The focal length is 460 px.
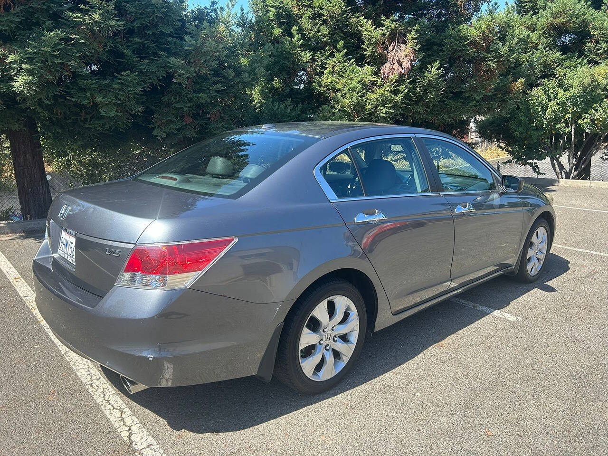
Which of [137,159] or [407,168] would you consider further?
[137,159]

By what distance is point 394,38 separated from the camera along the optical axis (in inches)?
408

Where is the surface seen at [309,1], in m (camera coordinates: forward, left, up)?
(11.04, -0.13, 5.38)

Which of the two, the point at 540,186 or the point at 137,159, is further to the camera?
the point at 540,186

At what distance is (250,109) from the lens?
10016 millimetres

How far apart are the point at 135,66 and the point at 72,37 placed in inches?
39.0

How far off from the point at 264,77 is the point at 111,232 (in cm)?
735

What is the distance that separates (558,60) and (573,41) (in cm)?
153

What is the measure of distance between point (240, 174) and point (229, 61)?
568cm

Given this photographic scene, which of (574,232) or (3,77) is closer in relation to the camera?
(3,77)

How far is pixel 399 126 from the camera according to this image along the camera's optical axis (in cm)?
378

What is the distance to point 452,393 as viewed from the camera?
2.93 metres

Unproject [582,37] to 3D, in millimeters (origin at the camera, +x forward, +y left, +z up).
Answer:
(15047, -9026, 6179)

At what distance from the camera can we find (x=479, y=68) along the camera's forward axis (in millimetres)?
10945

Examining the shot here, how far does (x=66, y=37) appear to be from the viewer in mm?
6395

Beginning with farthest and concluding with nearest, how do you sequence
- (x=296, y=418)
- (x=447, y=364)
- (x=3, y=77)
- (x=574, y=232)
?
1. (x=574, y=232)
2. (x=3, y=77)
3. (x=447, y=364)
4. (x=296, y=418)

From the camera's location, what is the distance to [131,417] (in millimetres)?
2656

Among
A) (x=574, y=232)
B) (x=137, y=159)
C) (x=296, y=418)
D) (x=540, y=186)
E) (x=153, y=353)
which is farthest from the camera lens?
(x=540, y=186)

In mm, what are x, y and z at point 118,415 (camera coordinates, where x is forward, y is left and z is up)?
(2668, 1068, -1079)

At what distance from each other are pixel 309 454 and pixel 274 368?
0.53 metres

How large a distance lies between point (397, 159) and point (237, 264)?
177cm

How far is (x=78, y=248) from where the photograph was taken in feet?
8.46

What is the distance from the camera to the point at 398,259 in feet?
10.5
